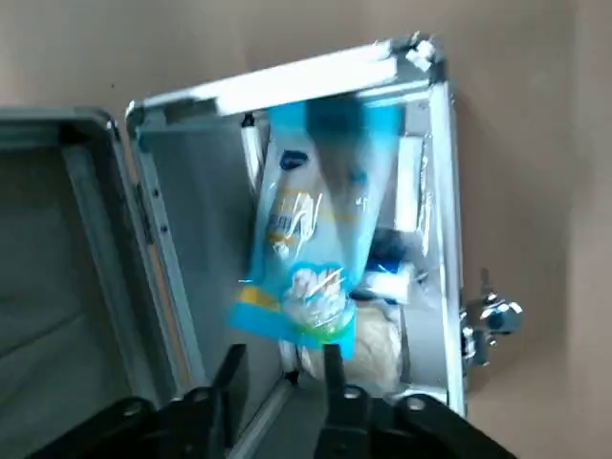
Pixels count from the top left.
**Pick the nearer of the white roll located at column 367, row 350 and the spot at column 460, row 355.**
The spot at column 460, row 355.

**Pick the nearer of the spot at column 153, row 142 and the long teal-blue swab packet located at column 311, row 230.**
The spot at column 153, row 142.

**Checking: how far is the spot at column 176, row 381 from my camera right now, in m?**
I'd estimate 0.228 metres.

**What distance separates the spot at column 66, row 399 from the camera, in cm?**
Somewhere near 19.7 centimetres.

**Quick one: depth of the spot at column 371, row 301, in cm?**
Depth: 27.8 centimetres.

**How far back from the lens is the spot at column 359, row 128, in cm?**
Around 25.9 centimetres.

